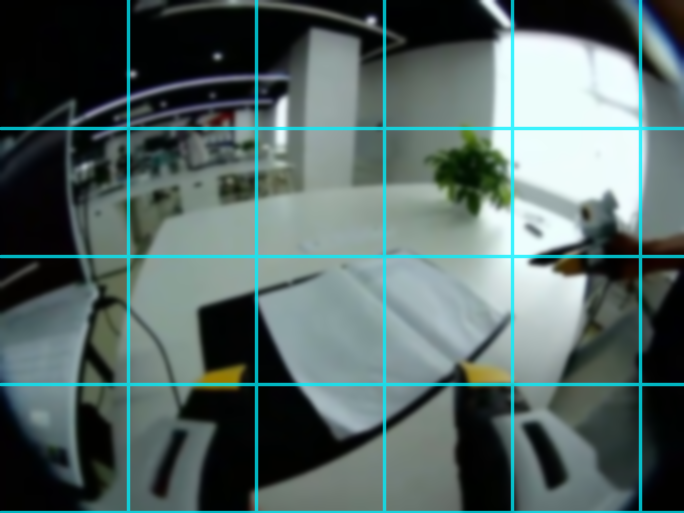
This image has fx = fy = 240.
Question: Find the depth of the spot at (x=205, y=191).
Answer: It's roughly 6.4ft from the lens.

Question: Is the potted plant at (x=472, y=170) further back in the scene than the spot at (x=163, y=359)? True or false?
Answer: true

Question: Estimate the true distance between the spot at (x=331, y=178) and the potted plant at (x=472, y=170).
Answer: About 7.9ft, straight-line.

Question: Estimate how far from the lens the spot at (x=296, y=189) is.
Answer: 10.1ft from the camera.

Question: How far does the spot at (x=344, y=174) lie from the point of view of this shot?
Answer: Around 10.2ft.

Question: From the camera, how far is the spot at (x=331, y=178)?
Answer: About 9.9ft.

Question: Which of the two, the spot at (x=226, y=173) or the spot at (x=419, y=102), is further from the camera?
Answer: It's the spot at (x=419, y=102).

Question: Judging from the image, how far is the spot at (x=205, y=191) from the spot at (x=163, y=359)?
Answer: Estimated: 7.0ft.

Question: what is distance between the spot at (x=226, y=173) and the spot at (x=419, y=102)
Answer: Just about 8.2ft.

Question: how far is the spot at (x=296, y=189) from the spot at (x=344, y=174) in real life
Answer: Just about 2.3ft.

